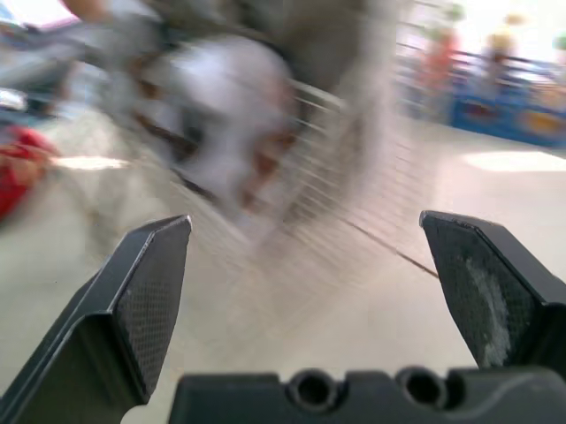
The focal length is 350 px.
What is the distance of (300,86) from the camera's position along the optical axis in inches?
7.76

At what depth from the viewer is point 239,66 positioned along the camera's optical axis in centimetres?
17.8

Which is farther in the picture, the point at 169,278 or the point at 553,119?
the point at 553,119

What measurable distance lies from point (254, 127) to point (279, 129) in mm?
16

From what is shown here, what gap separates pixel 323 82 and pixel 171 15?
140 mm

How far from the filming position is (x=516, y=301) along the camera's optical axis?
6.3 cm

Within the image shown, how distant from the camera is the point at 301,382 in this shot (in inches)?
1.91

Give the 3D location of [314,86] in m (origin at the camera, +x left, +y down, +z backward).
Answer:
(-0.019, -0.071, -0.198)

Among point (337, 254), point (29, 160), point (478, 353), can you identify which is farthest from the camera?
point (29, 160)

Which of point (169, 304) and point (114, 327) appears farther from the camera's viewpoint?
point (169, 304)

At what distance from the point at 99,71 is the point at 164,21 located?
62 millimetres

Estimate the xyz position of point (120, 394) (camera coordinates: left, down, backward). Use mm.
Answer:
(31, 36, -66)

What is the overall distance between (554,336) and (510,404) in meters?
0.023

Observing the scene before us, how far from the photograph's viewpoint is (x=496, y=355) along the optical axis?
0.069 metres

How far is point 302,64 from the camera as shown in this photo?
19.2 cm

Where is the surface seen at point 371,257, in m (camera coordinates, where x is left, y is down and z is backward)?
(-0.085, 0.044, -0.320)

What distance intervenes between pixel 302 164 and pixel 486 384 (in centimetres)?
17.1

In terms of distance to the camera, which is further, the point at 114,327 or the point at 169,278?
the point at 169,278

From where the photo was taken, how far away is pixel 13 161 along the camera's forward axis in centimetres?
47.7

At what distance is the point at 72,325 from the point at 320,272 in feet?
0.893

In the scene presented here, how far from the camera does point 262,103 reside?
0.187 meters

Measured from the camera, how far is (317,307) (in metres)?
0.292

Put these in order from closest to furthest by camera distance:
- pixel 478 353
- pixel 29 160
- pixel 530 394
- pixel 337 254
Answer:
pixel 530 394, pixel 478 353, pixel 337 254, pixel 29 160
